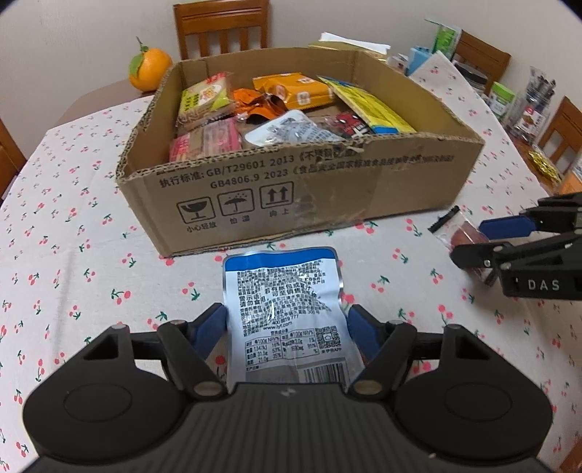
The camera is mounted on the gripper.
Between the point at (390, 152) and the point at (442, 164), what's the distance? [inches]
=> ~2.1 inches.
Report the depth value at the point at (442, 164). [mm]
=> ~164 millimeters.
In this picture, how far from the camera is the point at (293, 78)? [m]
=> ~0.281 meters.
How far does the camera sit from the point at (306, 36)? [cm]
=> ~94.7 centimeters.
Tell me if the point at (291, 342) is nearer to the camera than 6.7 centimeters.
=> No.
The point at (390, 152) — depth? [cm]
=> ~14.6 centimeters.
